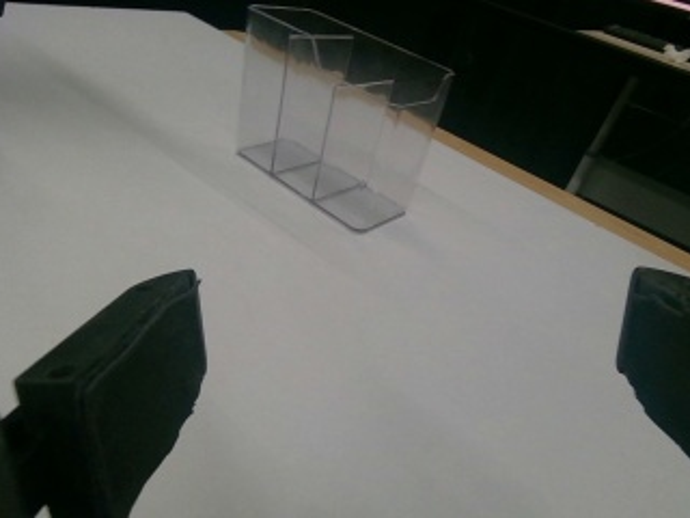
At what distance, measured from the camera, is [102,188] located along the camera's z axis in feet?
0.92

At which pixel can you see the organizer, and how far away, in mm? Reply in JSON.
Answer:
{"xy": [339, 115], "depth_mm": 274}

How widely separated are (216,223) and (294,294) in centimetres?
7.1

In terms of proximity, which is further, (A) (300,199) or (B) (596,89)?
(B) (596,89)

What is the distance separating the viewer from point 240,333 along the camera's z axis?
0.22 metres

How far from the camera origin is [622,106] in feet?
4.67

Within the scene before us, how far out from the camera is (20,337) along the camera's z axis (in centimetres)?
18.9

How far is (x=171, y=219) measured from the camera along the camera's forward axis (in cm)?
27.3

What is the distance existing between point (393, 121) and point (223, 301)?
13.9cm

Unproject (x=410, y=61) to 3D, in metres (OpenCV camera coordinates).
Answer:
(0.042, -0.126, 0.296)

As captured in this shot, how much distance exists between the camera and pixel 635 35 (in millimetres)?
1172

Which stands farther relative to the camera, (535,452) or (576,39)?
(576,39)

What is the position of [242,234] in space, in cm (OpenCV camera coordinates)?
(-5.9, -1.4, 27.6)

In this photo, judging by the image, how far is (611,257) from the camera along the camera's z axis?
359 mm

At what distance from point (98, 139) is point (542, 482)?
333mm

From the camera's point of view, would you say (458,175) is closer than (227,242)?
No

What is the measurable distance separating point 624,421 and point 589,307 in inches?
3.63

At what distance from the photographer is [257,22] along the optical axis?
0.29m
